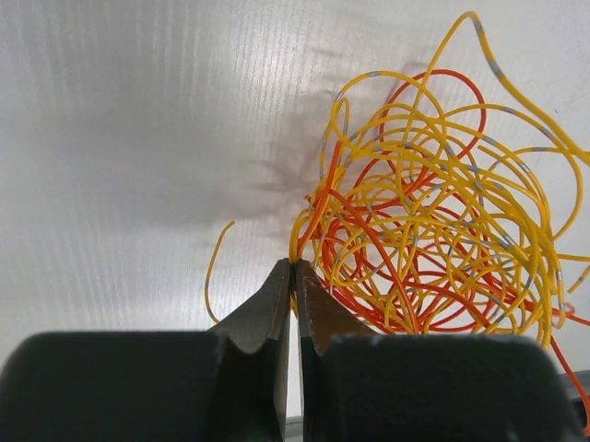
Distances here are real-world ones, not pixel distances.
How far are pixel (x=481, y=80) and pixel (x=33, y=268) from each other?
Approx. 8.5 inches.
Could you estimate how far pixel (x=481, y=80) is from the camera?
Approx. 6.5 inches.
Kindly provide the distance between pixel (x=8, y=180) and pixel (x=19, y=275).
Approx. 1.7 inches.
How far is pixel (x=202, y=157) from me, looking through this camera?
Approx. 5.8 inches.
